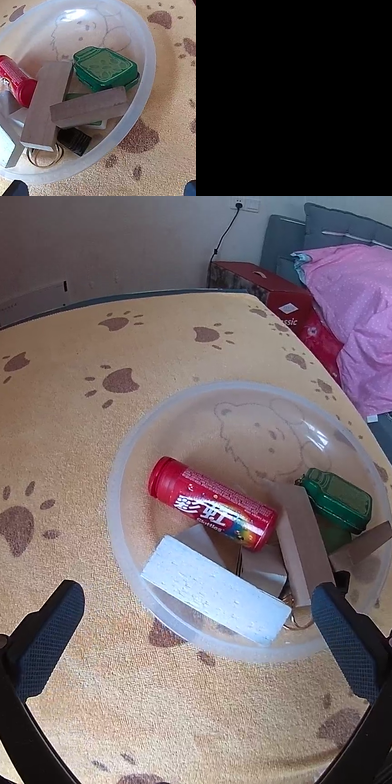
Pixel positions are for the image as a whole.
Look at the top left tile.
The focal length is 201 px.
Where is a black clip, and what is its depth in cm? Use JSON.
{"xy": [74, 141], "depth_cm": 16.5}
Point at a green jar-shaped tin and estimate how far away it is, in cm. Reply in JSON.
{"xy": [104, 68], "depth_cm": 16.8}
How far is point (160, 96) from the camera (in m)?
0.181
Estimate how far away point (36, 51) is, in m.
0.245
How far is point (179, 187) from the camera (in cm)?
15.4
